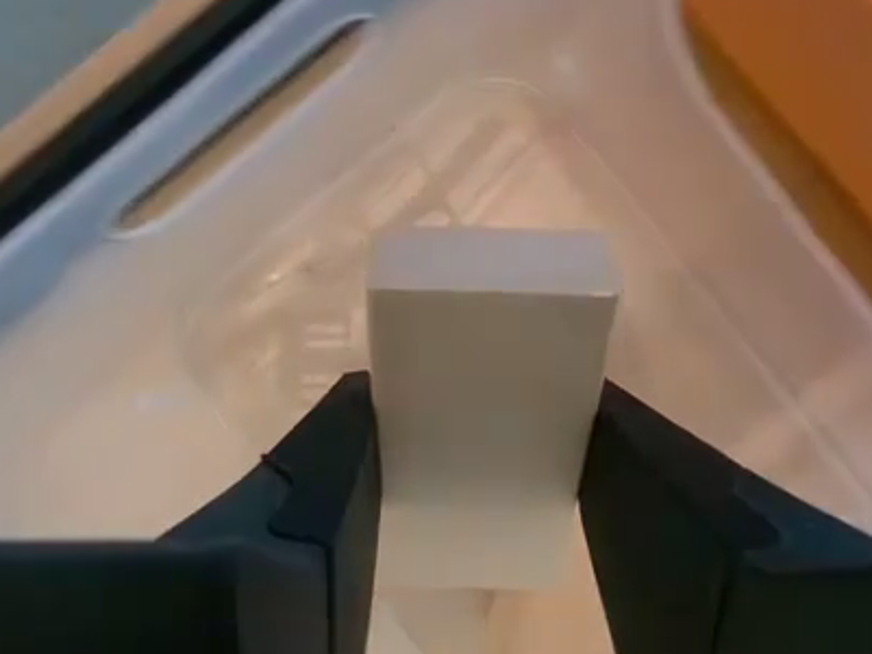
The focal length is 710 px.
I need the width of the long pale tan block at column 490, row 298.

1.1 inches

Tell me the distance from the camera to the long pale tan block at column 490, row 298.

3.2 inches

